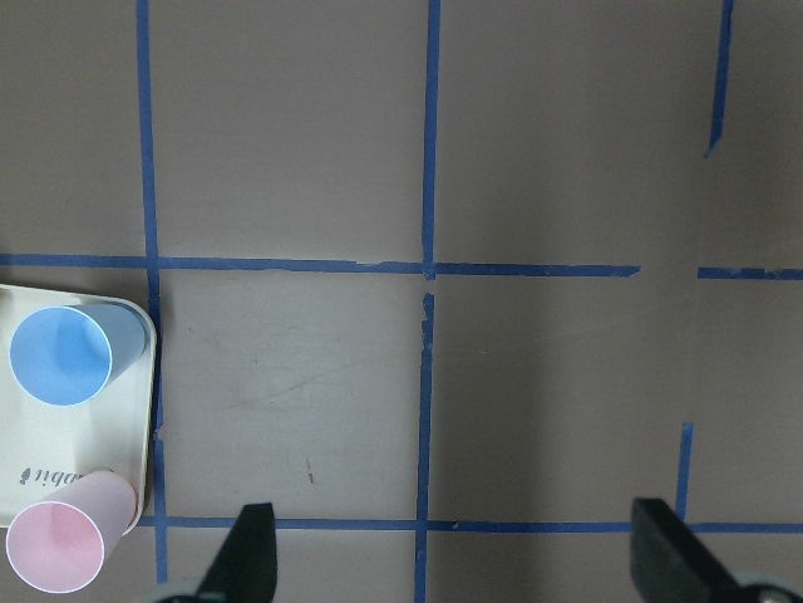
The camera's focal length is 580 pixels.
Question: After going 20 inches forward, am I still short of the IKEA cup at (70,351)?
Answer: no

Question: How big is the sideways gap from the hand to the IKEA cup at (70,351), and which way? Tell me briefly.
Answer: Should be 11.6 inches to the left.

